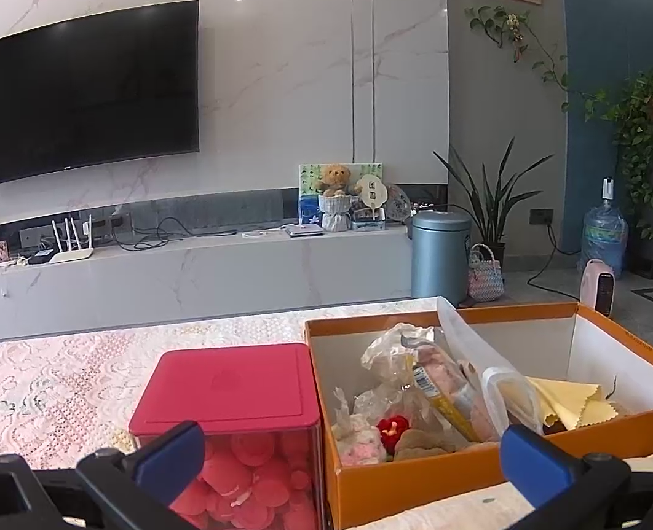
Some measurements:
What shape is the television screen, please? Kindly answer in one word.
Rectangular

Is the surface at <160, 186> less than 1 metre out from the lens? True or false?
False.

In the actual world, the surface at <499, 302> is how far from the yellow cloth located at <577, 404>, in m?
1.76

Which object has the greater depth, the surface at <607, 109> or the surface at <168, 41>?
surface at <607, 109>

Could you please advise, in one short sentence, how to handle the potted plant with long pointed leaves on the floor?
Lift it by its pot and avoid bending the leaves.

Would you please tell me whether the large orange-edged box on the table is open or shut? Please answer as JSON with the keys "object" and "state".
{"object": "orange-edged box", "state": "open"}

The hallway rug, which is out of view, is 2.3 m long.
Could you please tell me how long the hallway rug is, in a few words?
2.3 m long

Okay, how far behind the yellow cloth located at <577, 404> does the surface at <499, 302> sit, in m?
1.66

